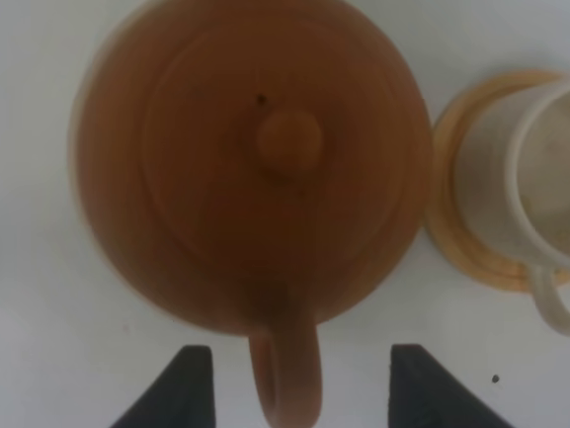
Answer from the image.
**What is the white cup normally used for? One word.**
Drinking

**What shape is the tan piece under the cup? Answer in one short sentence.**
It is round.

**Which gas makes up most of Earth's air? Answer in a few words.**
Mostly nitrogen gas

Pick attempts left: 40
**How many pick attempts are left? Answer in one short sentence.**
There are 40 pick attempts left.

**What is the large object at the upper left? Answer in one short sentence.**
It looks like a brown teapot seen from above.

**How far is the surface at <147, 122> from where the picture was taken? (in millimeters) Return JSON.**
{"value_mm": 123}

